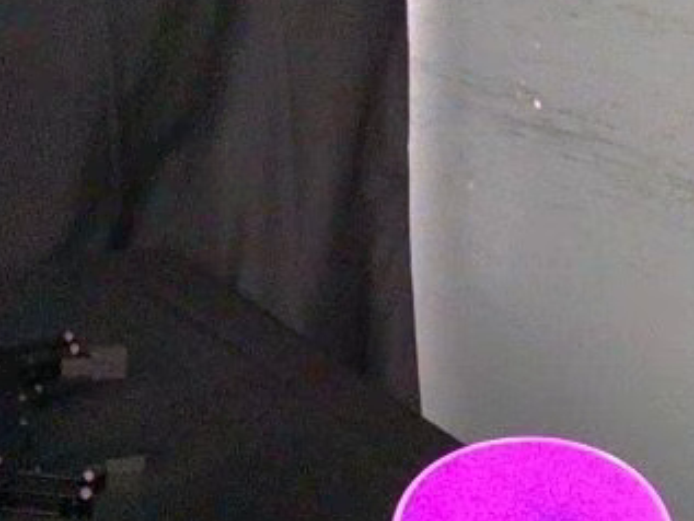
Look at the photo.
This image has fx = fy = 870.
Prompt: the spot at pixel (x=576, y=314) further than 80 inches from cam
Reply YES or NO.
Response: NO

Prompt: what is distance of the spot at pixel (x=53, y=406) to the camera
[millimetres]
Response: That's 683 millimetres.

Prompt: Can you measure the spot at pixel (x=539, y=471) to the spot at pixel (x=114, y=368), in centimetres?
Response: Just about 38.4 centimetres.

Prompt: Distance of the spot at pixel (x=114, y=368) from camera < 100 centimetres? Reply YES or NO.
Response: YES

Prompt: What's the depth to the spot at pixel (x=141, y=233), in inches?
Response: 38.1 inches, roughly.

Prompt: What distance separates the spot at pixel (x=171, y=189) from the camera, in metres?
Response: The spot at pixel (x=171, y=189) sits about 0.969 metres away.

